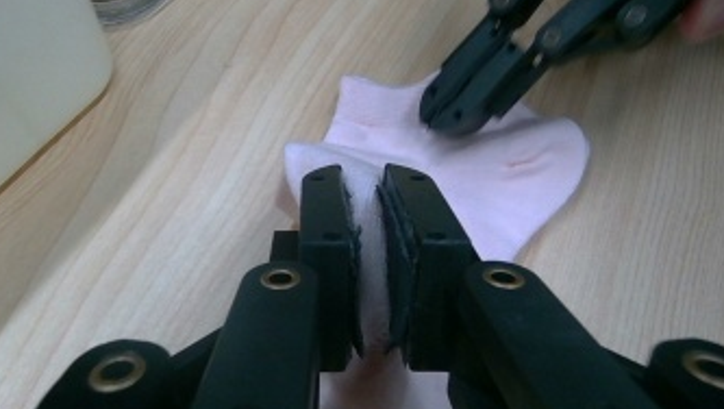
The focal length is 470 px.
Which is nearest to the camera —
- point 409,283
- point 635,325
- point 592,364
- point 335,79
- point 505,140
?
point 592,364

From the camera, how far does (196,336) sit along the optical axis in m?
0.15

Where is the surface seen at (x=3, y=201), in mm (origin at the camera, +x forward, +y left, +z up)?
(168, 136, 1)

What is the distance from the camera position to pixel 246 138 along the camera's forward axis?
192 millimetres

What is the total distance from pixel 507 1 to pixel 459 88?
0.03m

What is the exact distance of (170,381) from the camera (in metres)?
0.06

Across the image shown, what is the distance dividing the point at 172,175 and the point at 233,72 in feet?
0.20

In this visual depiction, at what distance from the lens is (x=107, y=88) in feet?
0.66

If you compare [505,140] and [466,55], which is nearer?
[466,55]

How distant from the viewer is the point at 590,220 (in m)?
0.18

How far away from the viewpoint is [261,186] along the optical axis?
7.11 inches

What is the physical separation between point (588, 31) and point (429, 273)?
11.4 centimetres

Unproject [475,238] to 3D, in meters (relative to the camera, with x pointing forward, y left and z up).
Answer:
(0.170, -0.040, -0.012)

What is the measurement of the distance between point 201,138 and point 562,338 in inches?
6.46

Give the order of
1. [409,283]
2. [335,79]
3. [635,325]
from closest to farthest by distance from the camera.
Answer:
[409,283]
[635,325]
[335,79]

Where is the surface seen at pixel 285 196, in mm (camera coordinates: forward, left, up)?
(179, 29, 3)

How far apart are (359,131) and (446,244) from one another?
0.398ft

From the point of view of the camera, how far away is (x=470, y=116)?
6.41 inches

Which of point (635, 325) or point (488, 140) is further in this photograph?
point (488, 140)

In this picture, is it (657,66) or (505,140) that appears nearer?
(505,140)

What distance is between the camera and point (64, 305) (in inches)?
5.90

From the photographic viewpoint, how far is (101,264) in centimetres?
15.9

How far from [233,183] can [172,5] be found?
0.12 metres
